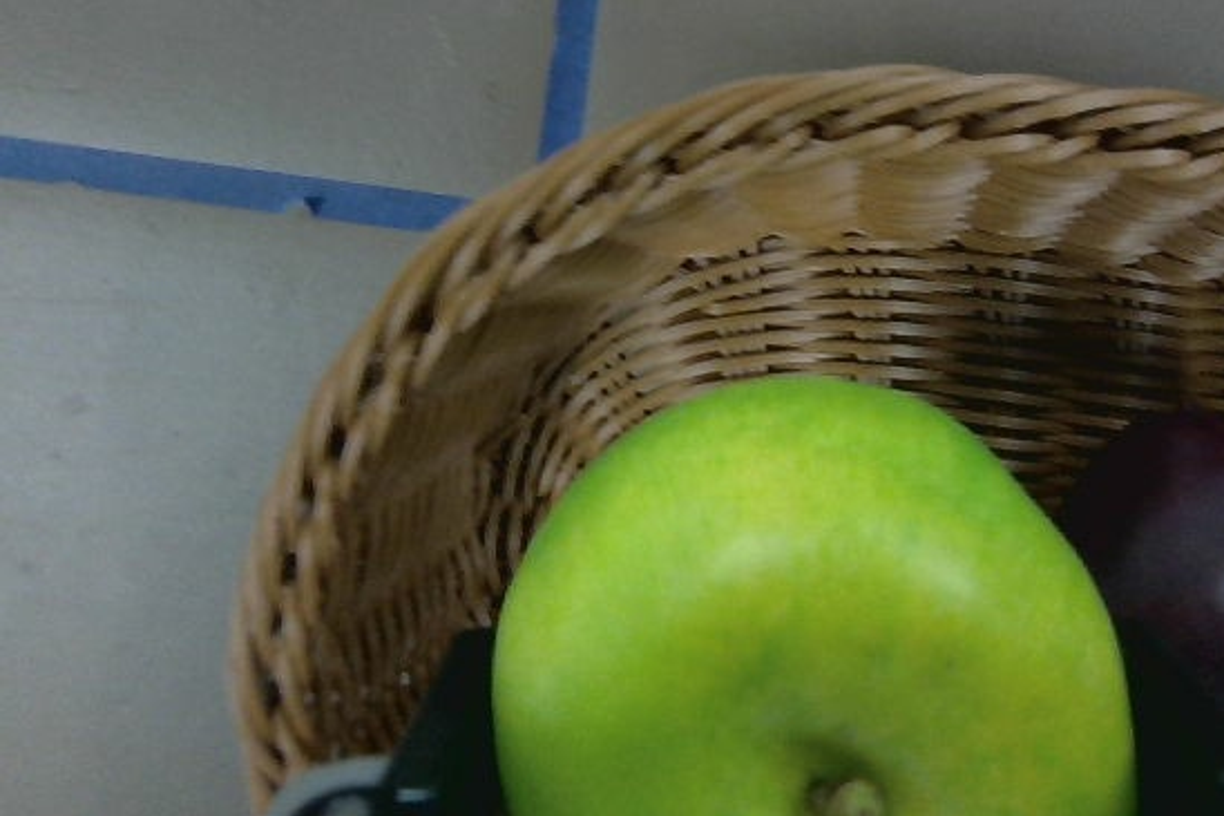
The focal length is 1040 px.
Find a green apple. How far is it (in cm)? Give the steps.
Position in the image: (796, 604)
Edges: (508, 596), (1097, 596)
Size in pixels = 1097 - 508 = 589 px
Physical size ≈ 8.1 cm
Distance from the camera = focal length · physical size / size in pixels = 1040 · 8.1 / 589 = 14.3 cm
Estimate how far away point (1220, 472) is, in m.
0.217
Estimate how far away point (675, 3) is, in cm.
25.2
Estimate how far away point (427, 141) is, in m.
0.253
